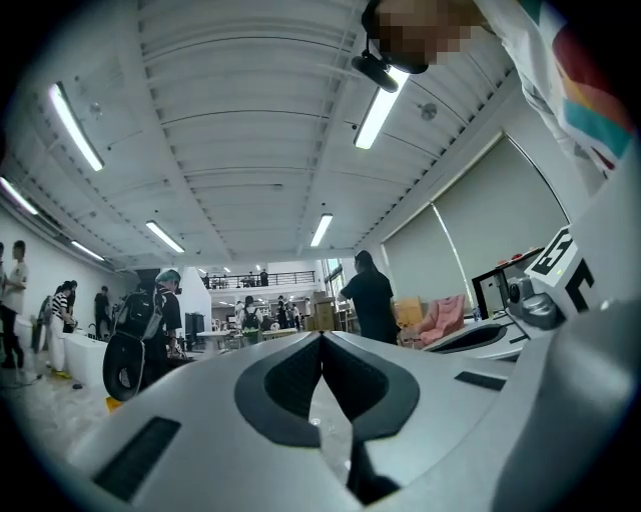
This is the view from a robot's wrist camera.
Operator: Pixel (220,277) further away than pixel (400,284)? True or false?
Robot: True
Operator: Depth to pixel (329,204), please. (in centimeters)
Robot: 273
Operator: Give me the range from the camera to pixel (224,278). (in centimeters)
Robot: 445
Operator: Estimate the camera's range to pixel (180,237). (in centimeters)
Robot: 269
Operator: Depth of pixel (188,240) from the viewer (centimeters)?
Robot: 286
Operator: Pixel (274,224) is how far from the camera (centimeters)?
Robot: 304
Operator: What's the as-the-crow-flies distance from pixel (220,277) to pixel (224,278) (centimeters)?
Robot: 13
